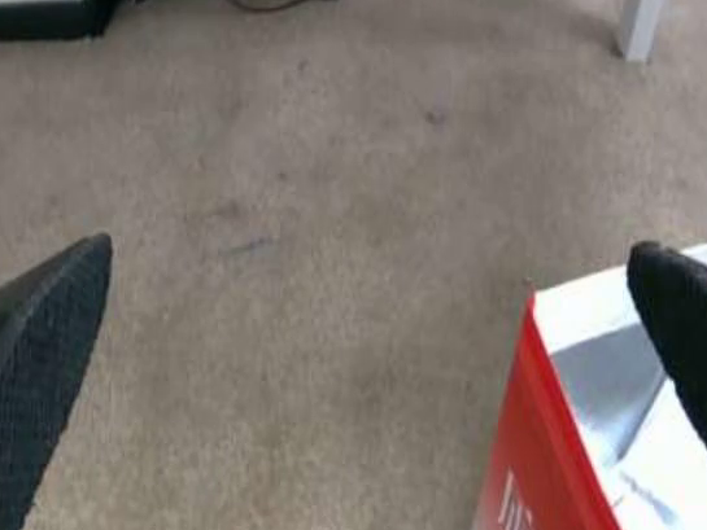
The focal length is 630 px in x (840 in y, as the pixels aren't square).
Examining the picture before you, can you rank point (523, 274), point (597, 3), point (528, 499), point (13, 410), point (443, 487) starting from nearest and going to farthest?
point (13, 410), point (528, 499), point (443, 487), point (523, 274), point (597, 3)

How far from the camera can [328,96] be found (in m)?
0.837

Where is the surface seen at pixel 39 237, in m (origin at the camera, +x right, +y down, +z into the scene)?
(-0.359, -0.023, 0.694)

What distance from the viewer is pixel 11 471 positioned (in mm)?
81

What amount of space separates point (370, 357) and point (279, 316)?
98 millimetres

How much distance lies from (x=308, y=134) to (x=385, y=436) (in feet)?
1.130

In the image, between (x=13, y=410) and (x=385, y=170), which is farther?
(x=385, y=170)

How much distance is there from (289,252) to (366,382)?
15.3 centimetres

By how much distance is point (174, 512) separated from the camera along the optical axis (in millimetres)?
513

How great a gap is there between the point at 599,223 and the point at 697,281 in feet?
2.066

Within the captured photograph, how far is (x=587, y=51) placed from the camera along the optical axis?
89.1cm

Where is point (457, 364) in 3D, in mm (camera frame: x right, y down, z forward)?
(95, 69, 596)

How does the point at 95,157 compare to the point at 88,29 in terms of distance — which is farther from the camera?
the point at 88,29

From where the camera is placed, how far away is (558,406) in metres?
0.218

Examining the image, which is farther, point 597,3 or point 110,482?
point 597,3

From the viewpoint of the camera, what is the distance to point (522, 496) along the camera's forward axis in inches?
10.16

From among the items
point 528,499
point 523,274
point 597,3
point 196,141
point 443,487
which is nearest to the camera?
point 528,499

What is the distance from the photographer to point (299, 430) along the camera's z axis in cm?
55.5

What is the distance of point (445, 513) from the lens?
515 millimetres

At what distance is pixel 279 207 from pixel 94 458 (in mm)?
287

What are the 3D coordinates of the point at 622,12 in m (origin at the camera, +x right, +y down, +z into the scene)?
(0.398, -0.283, 0.947)

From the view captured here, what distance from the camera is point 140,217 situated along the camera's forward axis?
711 mm

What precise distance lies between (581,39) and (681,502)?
0.563 m
